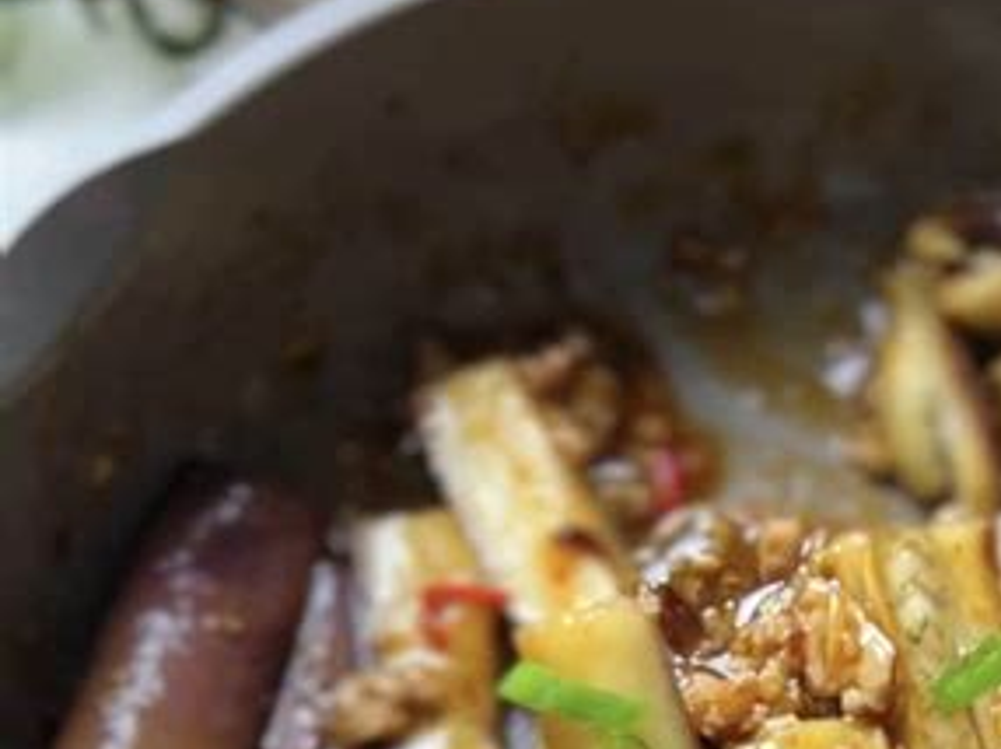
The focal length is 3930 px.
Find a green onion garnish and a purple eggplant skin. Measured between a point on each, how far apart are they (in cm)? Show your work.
Green onion garnish: at (568, 698), depth ≈ 45.2 cm
Purple eggplant skin: at (173, 726), depth ≈ 56.8 cm
Offset across the image ≈ 6.5 cm
Depth offset = 56.8 − 45.2 = 11.6 cm
Total distance = √(offset across the image² + depth offset²) = √(6.5² + 11.6²) = 13.3 cm
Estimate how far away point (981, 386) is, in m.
0.623
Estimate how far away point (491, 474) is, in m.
0.601
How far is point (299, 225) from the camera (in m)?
0.606
